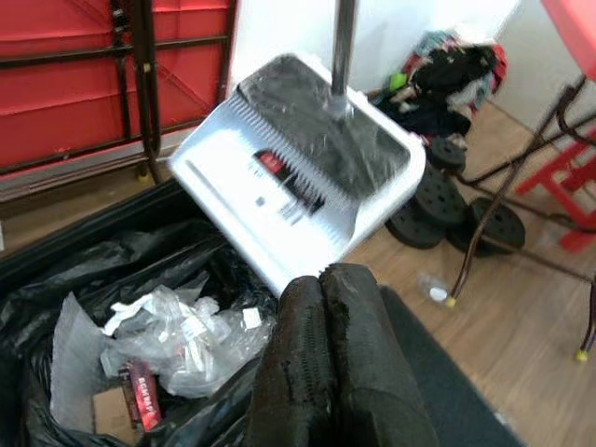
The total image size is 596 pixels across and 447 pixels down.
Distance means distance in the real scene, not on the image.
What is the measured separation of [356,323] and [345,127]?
18.94 inches

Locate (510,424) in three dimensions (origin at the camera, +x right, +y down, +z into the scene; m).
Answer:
(0.499, 0.492, 0.903)

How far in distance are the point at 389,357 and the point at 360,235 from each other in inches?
16.83

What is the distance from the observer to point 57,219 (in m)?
0.893

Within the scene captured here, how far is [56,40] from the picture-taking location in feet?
2.028

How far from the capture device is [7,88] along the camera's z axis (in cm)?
62.1

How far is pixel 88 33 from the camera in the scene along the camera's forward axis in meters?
0.643

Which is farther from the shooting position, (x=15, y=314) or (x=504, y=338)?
(x=504, y=338)

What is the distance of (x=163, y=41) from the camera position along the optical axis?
74.8cm

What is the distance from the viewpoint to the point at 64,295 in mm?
553

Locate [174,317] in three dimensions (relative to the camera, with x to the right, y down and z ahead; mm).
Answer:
(-212, 161, 624)

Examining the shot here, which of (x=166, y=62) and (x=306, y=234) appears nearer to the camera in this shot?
(x=306, y=234)

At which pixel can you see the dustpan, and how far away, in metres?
(279,200), 0.547 metres

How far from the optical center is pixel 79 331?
20.92 inches

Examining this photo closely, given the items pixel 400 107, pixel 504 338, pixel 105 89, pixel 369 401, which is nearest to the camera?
pixel 369 401

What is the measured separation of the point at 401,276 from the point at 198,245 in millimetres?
640

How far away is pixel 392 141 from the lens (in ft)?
1.702

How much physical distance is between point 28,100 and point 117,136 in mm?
189
